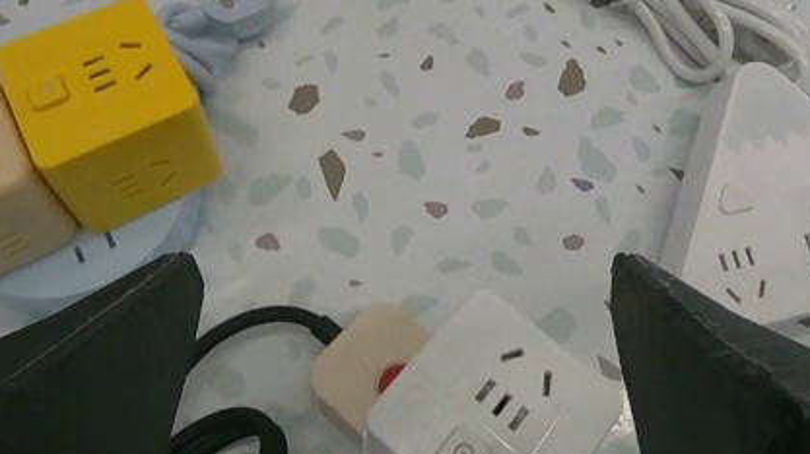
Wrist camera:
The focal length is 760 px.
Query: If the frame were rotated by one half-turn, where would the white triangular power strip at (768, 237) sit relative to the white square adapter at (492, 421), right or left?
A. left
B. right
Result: A
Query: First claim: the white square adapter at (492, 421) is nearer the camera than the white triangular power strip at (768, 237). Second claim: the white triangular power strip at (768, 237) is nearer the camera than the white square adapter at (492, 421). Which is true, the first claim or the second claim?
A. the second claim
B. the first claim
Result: B
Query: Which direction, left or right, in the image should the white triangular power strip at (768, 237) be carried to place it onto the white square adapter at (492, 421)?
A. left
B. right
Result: A
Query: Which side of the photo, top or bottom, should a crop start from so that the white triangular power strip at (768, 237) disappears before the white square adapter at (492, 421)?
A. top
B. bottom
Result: A
